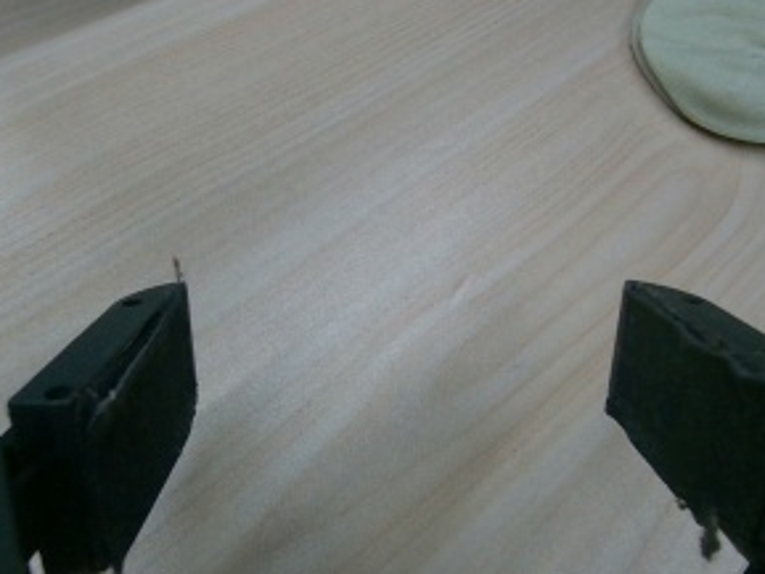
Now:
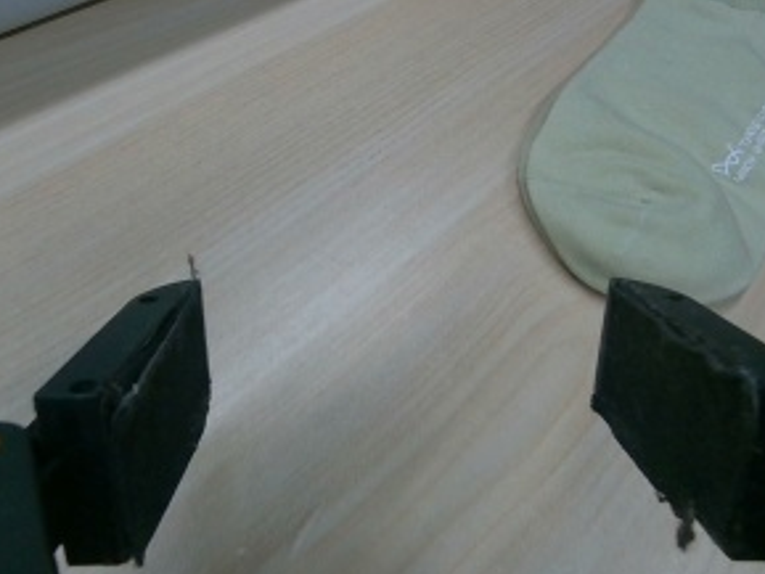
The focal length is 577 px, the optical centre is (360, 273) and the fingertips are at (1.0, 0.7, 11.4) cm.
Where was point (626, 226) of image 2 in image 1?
[739, 70]
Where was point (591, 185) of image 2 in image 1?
[703, 42]
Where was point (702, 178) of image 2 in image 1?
out of view
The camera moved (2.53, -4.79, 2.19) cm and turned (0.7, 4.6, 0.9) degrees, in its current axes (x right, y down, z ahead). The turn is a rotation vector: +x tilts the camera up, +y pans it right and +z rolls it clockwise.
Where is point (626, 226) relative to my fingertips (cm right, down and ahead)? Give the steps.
Match in image 1: (739, 70)
Lens distortion: small
Corrected for the turn = (739, 70) rotated by (-0.7, -4.6, -0.9) degrees = (672, 82)
Parallax in y = 82 − 226 = -144 px
Pixels from centre = 82 − 273 = -191 px
Depth = (focal length × move down − pixels from centre × move ahead) ÷ parallax = (577 × (-4.79) − (-191) × 2.19) ÷ (-144) = (-2763.83 − (-418.29)) ÷ (-144) = -2345.54 ÷ (-144) = 16.3 cm
Right of the camera = (x − centre x) × depth ÷ focal length = (626 − 360) × 16.3 ÷ 577 = 7.5 cm
Down from the camera = (y − centre y) × depth ÷ focal length = (226 − 273) × 16.3 ÷ 577 = -1.3 cm
From the fingertips = (right, down, depth) − fingertips = (7.5, -1.3, 16.3) − (1.0, 0.7, 11.4) = (6.5, -2.0, 4.9) cm
Would the fingertips close on that exact spot? no
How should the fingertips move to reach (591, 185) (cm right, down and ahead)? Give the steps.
Match in image 1: (703, 42)
Lens distortion: small
Corrected for the turn = (703, 42) rotated by (-0.7, -4.6, -0.9) degrees = (638, 55)
Parallax in y = 55 − 185 = -130 px
Pixels from centre = 55 − 273 = -218 px
Depth = (focal length × move down − pixels from centre × move ahead) ÷ parallax = (577 × (-4.79) − (-218) × 2.19) ÷ (-130) = (-2763.83 − (-477.42)) ÷ (-130) = -2286.41 ÷ (-130) = 17.6 cm
Right of the camera = (x − centre x) × depth ÷ focal length = (591 − 360) × 17.6 ÷ 577 = 7.0 cm
Down from the camera = (y − centre y) × depth ÷ focal length = (185 − 273) × 17.6 ÷ 577 = -2.7 cm
From the fingertips = (right, down, depth) − fingertips = (7.0, -2.7, 17.6) − (1.0, 0.7, 11.4) = (6.0, -3.4, 6.2) cm
Would the fingertips close on that exact spot? no
